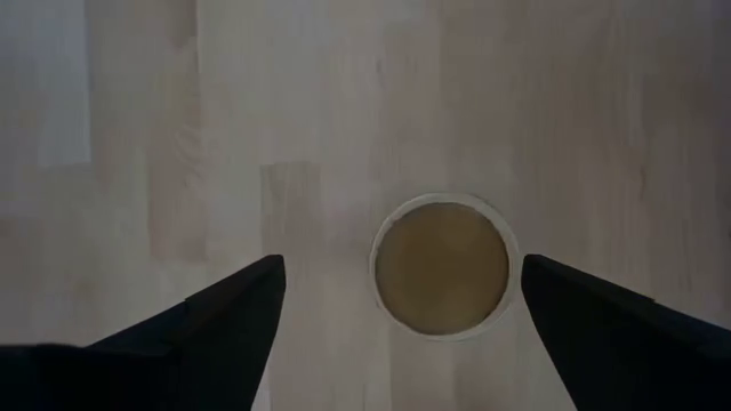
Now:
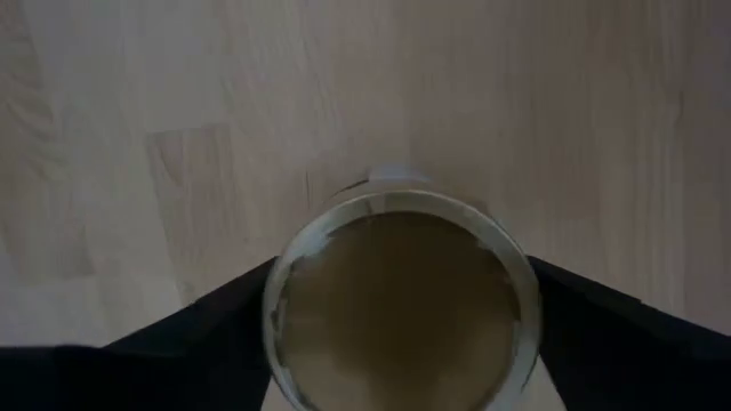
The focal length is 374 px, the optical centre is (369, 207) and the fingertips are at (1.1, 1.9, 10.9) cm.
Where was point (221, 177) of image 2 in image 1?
[309, 200]
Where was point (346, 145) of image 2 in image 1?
[401, 186]
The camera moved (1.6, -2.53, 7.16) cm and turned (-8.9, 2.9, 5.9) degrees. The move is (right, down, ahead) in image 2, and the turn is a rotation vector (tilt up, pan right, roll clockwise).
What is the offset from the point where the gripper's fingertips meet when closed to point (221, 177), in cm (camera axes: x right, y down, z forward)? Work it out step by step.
Match in image 1: (309, 200)
Lens distortion: small
Corrected for the turn = (309, 200) rotated by (8.9, -2.9, -5.9) degrees = (285, 148)
Disparity in x = 285 - 221 = 64 px
Pixels from centre = 285 - 369 = -84 px
Depth = (focal length * move right - pixels from centre * move ahead) / disparity = (374 * 1.6 - (-84) * 7.16) / 64 = (598.4 - (-601.44)) / 64 = 1199.84 / 64 = 18.7 cm
Right of the camera = (x - centre x) * depth / focal length = (221 - 369) * 18.7 / 374 = -7.4 cm
Down from the camera = (y - centre y) * depth / focal length = (177 - 207) * 18.7 / 374 = -1.5 cm
Offset = (right, down, depth) - fingertips = (-7.4, -1.5, 18.7) - (1.1, 1.9, 10.9) = (-8.5, -3.4, 7.8) cm
Would closing now pinch that exact spot? no
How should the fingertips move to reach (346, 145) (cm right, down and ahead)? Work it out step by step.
Match in image 1: (401, 186)
Lens distortion: small
Corrected for the turn = (401, 186) rotated by (8.9, -2.9, -5.9) degrees = (377, 125)
Disparity in x = 377 - 346 = 31 px
Pixels from centre = 377 - 369 = 8 px
Depth = (focal length * move right - pixels from centre * move ahead) / disparity = (374 * 1.6 - 8 * 7.16) / 31 = (598.4 - 57.28) / 31 = 541.12 / 31 = 17.5 cm
Right of the camera = (x - centre x) * depth / focal length = (346 - 369) * 17.5 / 374 = -1.1 cm
Down from the camera = (y - centre y) * depth / focal length = (145 - 207) * 17.5 / 374 = -2.9 cm
Offset = (right, down, depth) - fingertips = (-1.1, -2.9, 17.5) - (1.1, 1.9, 10.9) = (-2.2, -4.8, 6.6) cm
Would closing now pinch that exact spot? no
